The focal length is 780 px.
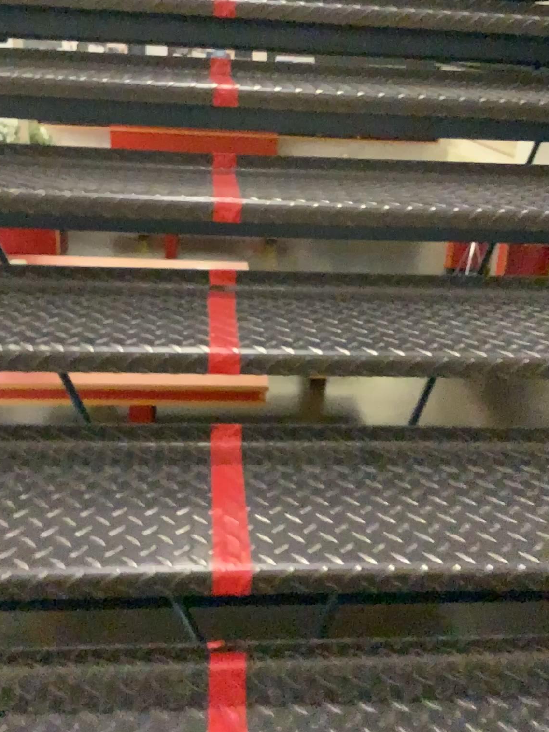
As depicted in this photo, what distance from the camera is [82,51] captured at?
1.80 m

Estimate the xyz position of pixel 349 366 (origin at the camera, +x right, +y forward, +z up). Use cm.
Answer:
(12, 120, 0)

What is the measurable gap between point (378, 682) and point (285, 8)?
1648mm

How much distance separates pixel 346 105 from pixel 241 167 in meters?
0.26

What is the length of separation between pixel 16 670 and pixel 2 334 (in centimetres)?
49

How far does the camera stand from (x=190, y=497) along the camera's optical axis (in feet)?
3.71

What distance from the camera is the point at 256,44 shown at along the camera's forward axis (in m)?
1.91

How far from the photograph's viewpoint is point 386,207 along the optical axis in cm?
140

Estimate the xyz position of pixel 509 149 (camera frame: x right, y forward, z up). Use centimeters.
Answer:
(54, 178, 50)

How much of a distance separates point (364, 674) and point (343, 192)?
836 mm

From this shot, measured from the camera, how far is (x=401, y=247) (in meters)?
1.56

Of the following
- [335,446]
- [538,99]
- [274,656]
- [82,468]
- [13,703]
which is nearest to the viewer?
[13,703]

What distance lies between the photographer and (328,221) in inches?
55.0

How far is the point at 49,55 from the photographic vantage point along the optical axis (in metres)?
1.77

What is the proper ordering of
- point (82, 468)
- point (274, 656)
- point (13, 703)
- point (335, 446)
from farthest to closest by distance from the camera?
point (335, 446) > point (82, 468) > point (274, 656) > point (13, 703)

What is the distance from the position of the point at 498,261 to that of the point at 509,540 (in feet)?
2.20

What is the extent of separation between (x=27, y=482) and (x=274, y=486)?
360 mm

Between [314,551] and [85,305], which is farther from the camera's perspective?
[85,305]

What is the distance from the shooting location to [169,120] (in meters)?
1.59

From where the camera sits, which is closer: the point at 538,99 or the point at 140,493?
the point at 140,493

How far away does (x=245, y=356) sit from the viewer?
1195mm

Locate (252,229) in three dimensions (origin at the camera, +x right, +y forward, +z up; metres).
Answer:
(-0.04, 1.44, 0.25)

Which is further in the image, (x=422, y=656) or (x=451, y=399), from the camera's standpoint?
(x=451, y=399)
